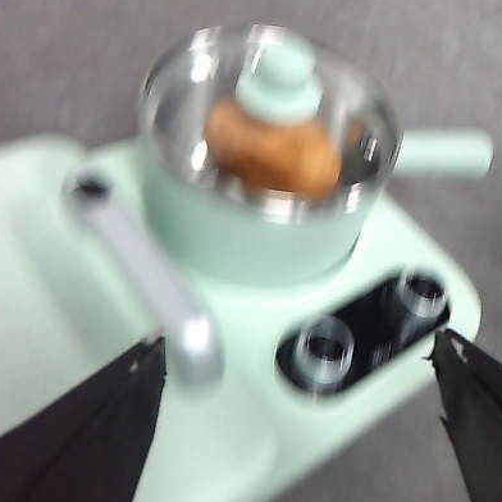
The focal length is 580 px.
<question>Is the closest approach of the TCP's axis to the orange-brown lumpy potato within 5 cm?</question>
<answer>yes</answer>
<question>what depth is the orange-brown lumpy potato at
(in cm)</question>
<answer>I'd say 35.0 cm.</answer>
